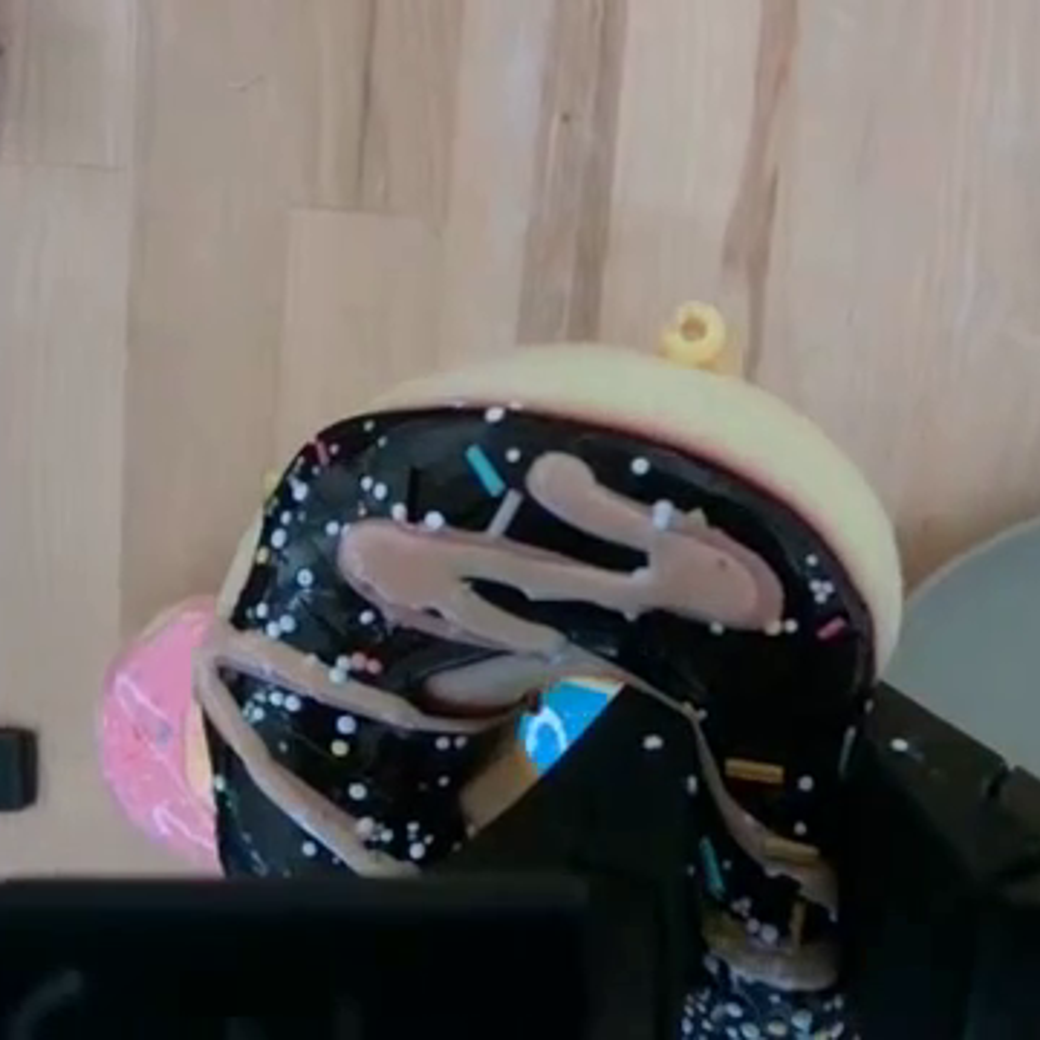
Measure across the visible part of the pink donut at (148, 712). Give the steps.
Actual size ≈ 6.3 cm
Edge pixels: (155, 623), (159, 842)
Size in pixels = √((159 - 155)² + (842 - 623)²) = 219 px
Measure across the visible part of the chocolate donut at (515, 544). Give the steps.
Actual size ≈ 6.1 cm
Edge pixels: (206, 649), (858, 715)
Size in pixels = √((858 - 206)² + (715 - 649)²) = 655 px
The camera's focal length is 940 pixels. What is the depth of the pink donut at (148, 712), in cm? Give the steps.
Depth = focal length · actual size / size in pixels = 940 · 6.3 / 219 = 27.0 cm
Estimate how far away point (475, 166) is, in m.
0.266
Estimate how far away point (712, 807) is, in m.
0.084
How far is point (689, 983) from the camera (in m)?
0.084
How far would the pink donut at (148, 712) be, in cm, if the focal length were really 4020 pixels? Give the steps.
Depth = focal length · actual size / size in pixels = 4020 · 6.3 / 219 = 115.6 cm
